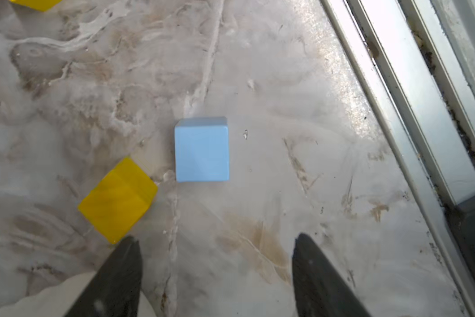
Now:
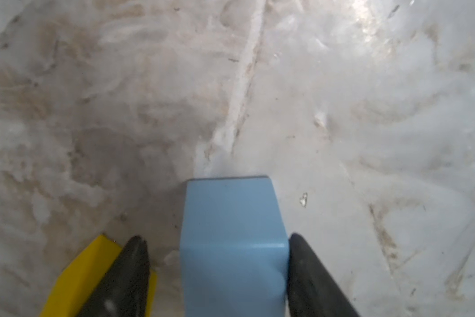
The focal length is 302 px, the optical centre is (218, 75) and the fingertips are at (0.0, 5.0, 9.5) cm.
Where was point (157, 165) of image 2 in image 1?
[163, 109]
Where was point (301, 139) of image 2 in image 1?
[241, 95]
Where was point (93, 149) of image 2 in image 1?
[130, 98]
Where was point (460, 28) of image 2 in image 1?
[314, 36]
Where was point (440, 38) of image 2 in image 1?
[305, 41]
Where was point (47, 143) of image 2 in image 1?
[106, 94]
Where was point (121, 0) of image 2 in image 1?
[153, 20]
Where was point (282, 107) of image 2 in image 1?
[230, 76]
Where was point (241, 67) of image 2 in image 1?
[209, 54]
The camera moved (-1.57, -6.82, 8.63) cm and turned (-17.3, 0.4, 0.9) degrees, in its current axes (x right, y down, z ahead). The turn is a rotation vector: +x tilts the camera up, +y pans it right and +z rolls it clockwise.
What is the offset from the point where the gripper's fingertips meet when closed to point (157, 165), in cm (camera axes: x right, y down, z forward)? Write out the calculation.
Match in image 1: (163, 109)
Lens distortion: small
With the camera's turn undone = (163, 109) rotated by (17.3, -0.4, -0.9) degrees = (160, 18)
Parallax in y = 18 − 165 = -147 px
Pixels from centre = 18 − 75 = -57 px
Depth = (focal length × move down − pixels from centre × move ahead) / parallax = (302 × (-6.82) − (-57) × 8.63) / (-147) = (-2059.64 − (-491.91)) / (-147) = -1567.73 / (-147) = 10.7 cm
Right of the camera ≈ -2.2 cm
Down from the camera ≈ 3.0 cm
Offset = (right, down, depth) − fingertips = (-2.2, 3.0, 10.7) − (0.0, 5.0, 9.5) = (-2.2, -2.0, 1.2) cm
If I closed now, would that point be between the fingertips? no
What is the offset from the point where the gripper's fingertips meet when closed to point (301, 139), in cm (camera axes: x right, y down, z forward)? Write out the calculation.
Match in image 1: (241, 95)
Lens distortion: small
With the camera's turn undone = (241, 95) rotated by (17.3, -0.4, -0.9) degrees = (239, 2)
Parallax in y = 2 − 139 = -137 px
Pixels from centre = 2 − 75 = -73 px
Depth = (focal length × move down − pixels from centre × move ahead) / parallax = (302 × (-6.82) − (-73) × 8.63) / (-137) = (-2059.64 − (-629.99)) / (-137) = -1429.65 / (-137) = 10.4 cm
Right of the camera = (x − centre x) × depth / focal length = (301 − 218) × 10.4 / 302 = 2.9 cm
Down from the camera = (y − centre y) × depth / focal length = (139 − 75) × 10.4 / 302 = 2.2 cm
Offset = (right, down, depth) − fingertips = (2.9, 2.2, 10.4) − (0.0, 5.0, 9.5) = (2.9, -2.8, 0.9) cm
If I closed now, would that point be between the fingertips? no
